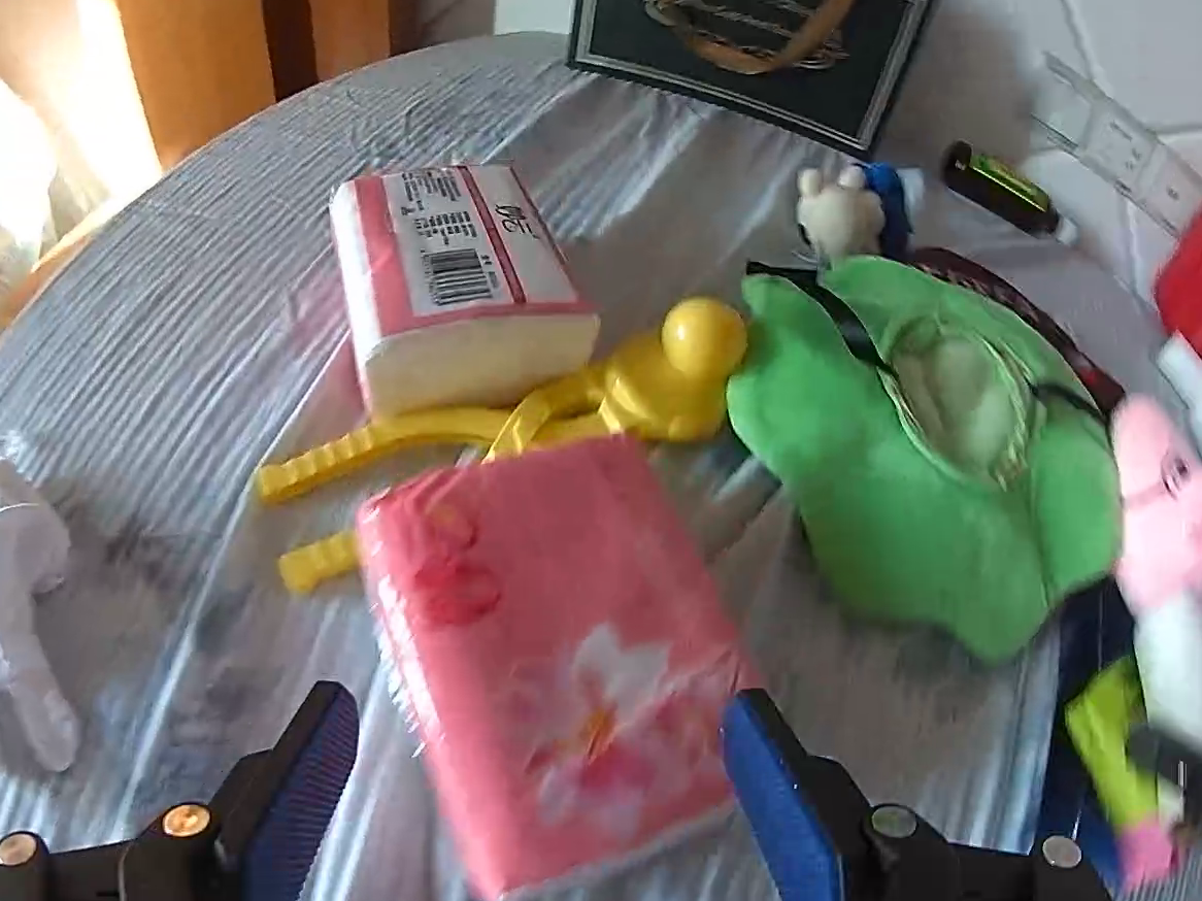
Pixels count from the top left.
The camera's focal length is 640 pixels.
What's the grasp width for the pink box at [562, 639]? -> 8.4 centimetres
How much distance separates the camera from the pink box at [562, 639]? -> 15.2 centimetres
